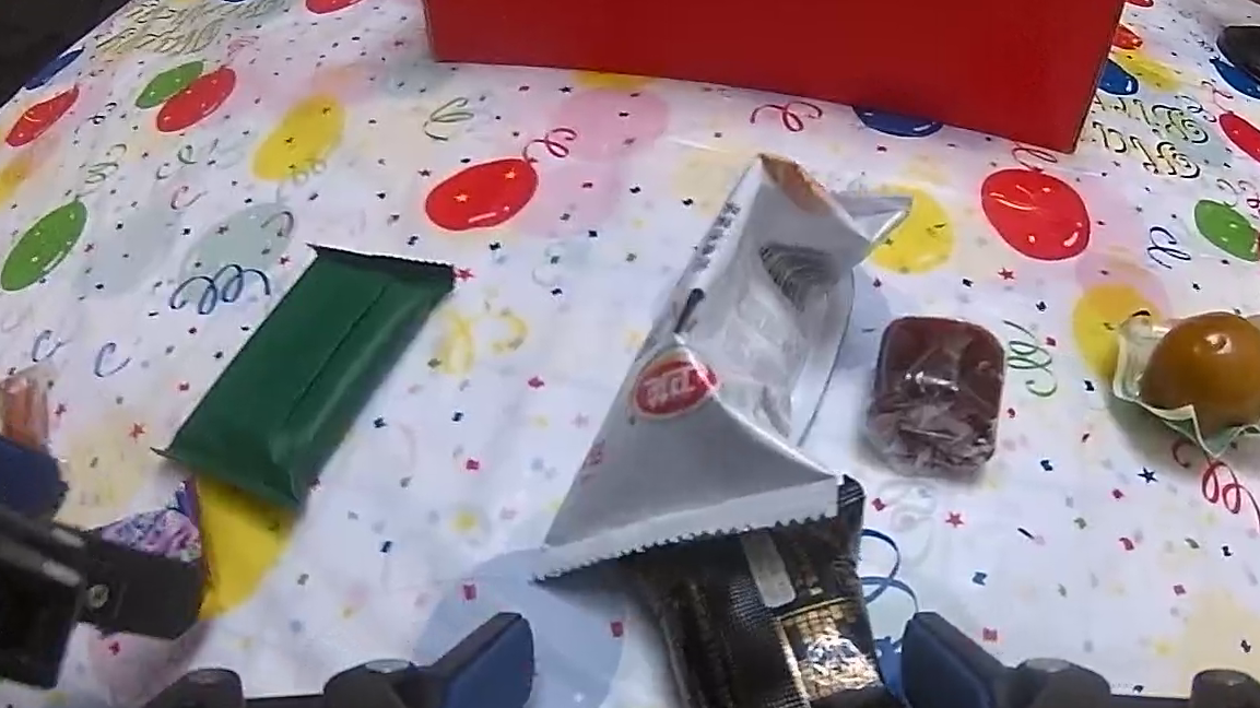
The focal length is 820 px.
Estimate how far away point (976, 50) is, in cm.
27.1
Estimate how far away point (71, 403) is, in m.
0.198
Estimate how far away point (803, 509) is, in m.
0.147
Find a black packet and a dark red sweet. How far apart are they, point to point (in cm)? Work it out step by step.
Black packet: at (796, 665), depth ≈ 14.6 cm
Dark red sweet: at (938, 393), depth ≈ 18.9 cm
Offset in the image plane ≈ 6.4 cm
Depth offset = 18.9 - 14.6 = 4.3 cm
Distance = sqrt(offset in the image plane^2 + depth offset^2) = sqrt(6.4^2 + 4.3^2) = 7.7 cm
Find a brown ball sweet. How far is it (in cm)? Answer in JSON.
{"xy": [1210, 373], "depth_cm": 20.1}
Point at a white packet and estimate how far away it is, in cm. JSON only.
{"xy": [728, 373], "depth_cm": 16.2}
